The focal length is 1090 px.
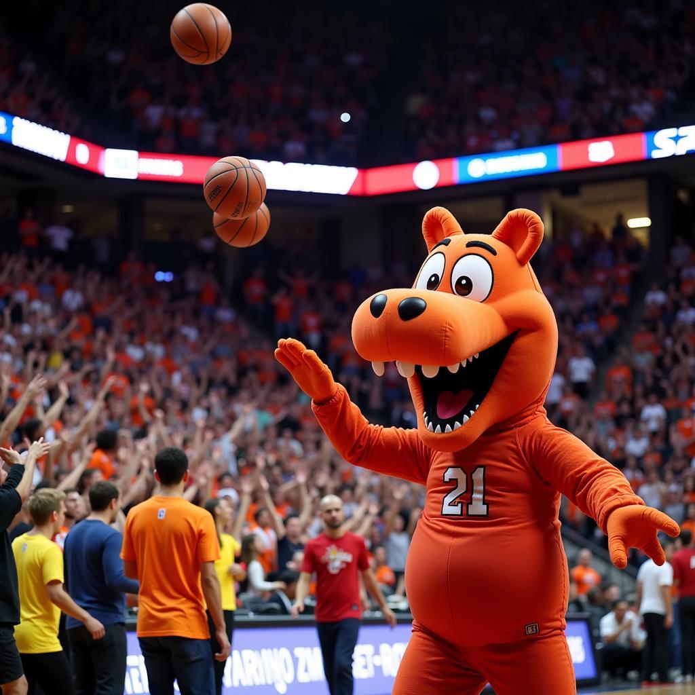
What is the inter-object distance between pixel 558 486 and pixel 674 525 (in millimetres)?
642

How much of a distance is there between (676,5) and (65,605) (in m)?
20.4

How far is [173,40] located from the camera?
7.66m

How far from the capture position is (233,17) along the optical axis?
81.8 ft

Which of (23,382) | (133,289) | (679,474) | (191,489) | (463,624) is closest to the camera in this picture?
(463,624)

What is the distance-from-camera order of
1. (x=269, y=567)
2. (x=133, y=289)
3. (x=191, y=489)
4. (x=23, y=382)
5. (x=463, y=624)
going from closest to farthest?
(x=463, y=624) < (x=191, y=489) < (x=269, y=567) < (x=23, y=382) < (x=133, y=289)

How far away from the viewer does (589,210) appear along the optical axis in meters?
25.1

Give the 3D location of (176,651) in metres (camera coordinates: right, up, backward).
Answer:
(-0.93, -1.66, -5.93)

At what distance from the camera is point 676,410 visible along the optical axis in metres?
17.8

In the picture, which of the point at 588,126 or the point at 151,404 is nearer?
the point at 151,404

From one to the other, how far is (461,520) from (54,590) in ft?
8.73

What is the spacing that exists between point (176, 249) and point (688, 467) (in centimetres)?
1176

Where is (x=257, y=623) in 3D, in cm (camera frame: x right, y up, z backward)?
(-75, -231, -907)

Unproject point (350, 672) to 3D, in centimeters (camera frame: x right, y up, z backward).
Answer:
(2, -239, -796)

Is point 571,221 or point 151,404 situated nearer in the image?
point 151,404

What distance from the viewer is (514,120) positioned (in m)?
22.2

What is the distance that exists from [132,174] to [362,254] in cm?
607

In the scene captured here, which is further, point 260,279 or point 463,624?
point 260,279

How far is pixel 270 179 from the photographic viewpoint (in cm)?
2112

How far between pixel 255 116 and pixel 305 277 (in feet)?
11.7

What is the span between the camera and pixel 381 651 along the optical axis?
1030 cm

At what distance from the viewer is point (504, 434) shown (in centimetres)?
476

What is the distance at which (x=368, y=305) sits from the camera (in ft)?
14.8
